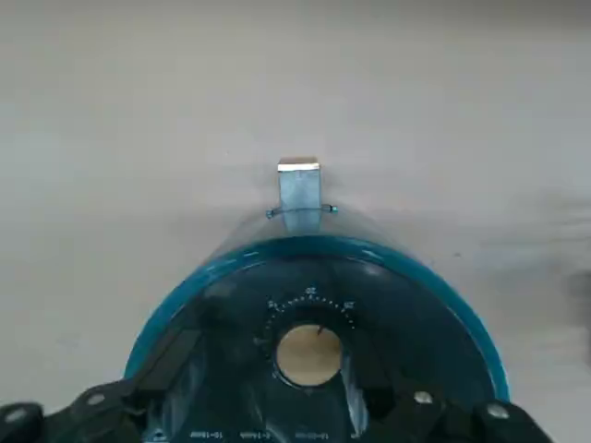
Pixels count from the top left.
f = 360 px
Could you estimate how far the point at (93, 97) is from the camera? 16.8 inches.
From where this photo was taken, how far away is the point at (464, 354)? 7.2 inches.
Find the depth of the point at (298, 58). 16.4 inches.
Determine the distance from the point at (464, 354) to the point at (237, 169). 12.8 inches.
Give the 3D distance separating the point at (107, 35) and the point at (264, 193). 10.3 inches.
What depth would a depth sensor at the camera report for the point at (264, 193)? 17.1 inches.
